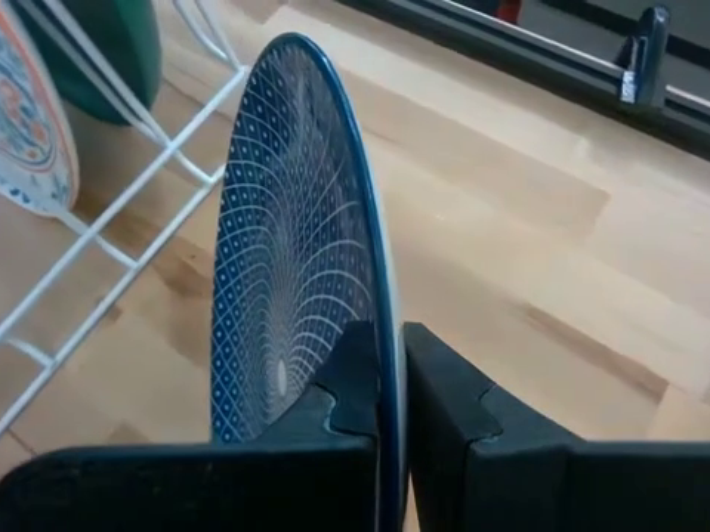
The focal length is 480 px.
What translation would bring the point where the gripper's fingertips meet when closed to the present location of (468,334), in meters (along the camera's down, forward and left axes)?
(0.020, 0.154, -0.050)

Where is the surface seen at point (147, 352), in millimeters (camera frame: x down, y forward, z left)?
(49, 275, 118)

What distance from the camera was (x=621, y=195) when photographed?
0.29 meters

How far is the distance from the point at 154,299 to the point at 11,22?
0.15 meters

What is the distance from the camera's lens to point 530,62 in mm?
316

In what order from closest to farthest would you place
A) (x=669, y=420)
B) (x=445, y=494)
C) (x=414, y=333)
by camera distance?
(x=445, y=494) → (x=414, y=333) → (x=669, y=420)

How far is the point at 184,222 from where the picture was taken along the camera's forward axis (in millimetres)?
305

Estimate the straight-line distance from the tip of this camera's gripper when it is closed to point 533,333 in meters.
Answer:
0.17

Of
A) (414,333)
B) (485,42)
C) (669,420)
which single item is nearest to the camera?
(414,333)

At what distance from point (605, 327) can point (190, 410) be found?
0.750 ft

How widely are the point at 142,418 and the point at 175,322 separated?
0.178 feet

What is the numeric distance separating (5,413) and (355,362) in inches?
10.94

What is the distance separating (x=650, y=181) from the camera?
289mm

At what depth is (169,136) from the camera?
333mm

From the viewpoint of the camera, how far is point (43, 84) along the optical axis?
0.739ft

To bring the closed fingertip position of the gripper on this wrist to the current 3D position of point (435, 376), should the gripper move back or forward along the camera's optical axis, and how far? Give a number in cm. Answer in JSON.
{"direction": "back", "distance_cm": 3.2}

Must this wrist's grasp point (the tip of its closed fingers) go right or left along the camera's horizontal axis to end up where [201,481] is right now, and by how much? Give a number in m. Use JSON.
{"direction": "left", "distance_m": 0.023}

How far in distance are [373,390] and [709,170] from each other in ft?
1.02

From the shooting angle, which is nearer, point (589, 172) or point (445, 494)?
point (445, 494)

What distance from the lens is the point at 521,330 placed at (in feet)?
0.86

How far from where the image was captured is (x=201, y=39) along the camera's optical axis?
0.37 m

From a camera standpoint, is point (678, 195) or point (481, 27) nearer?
point (678, 195)

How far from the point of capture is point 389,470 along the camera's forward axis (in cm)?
7.1

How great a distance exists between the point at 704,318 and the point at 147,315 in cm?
31.1

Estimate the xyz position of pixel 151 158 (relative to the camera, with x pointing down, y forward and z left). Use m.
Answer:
(-0.073, 0.327, 0.138)

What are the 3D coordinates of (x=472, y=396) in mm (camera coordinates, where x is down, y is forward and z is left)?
(19, 71, -17)

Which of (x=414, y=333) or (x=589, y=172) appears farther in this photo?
(x=589, y=172)
